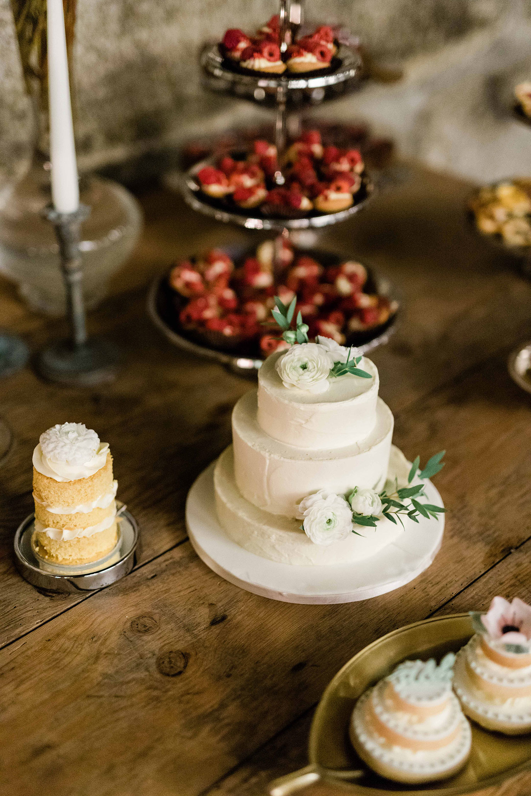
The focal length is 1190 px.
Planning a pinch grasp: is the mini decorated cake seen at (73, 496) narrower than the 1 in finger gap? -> Nope
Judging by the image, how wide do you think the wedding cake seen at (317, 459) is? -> Approx. 20.5 cm
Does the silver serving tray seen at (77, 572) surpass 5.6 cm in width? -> Yep
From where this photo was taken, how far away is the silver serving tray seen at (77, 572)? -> Approx. 108.5 cm
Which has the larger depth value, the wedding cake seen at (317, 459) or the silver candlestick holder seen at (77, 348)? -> The silver candlestick holder
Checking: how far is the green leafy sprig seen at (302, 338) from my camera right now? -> Approx. 109.2 cm
